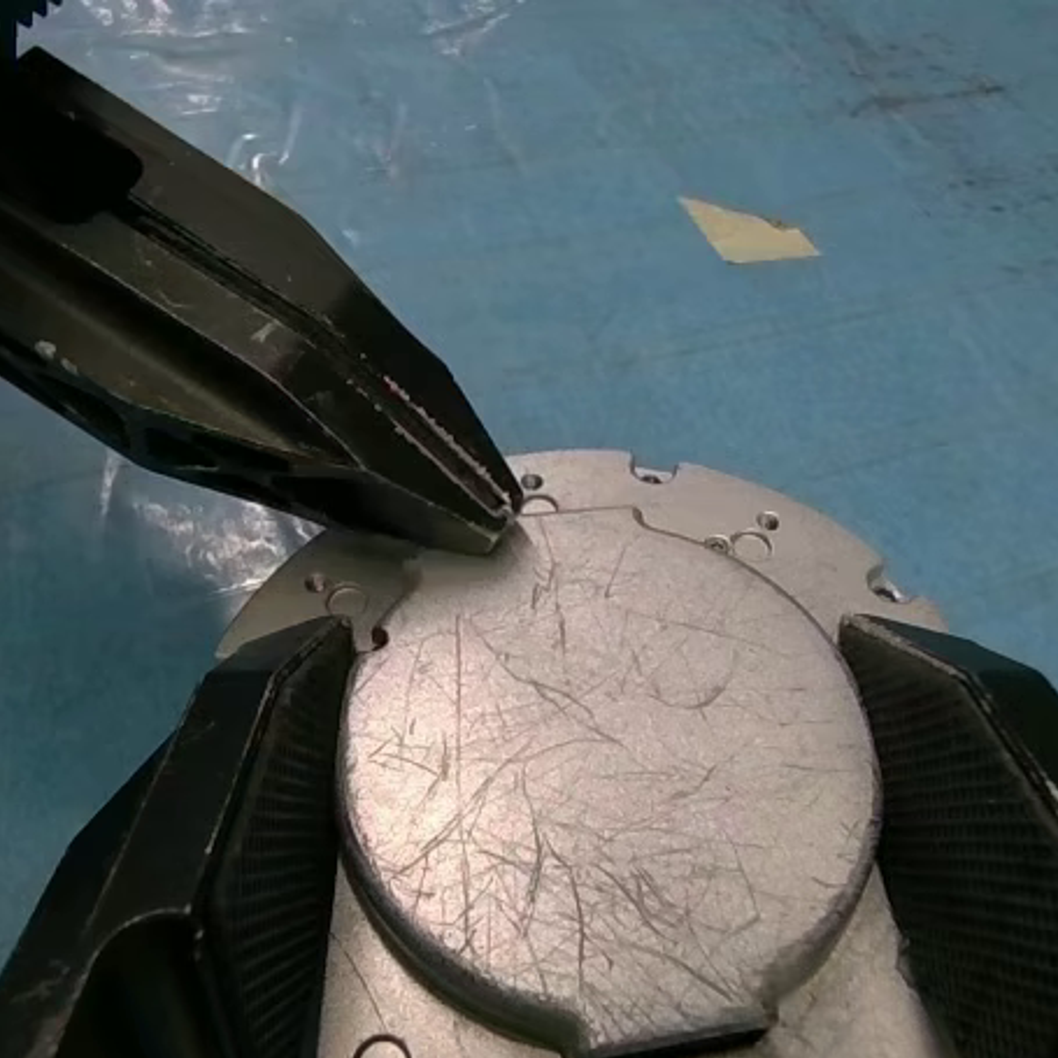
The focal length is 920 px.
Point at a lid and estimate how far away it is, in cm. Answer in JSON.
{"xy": [605, 768], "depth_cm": 8.8}
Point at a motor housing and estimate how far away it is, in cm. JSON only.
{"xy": [735, 503], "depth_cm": 11.8}
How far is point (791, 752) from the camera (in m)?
0.09
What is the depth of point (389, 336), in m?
0.10
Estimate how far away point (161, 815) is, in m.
0.07
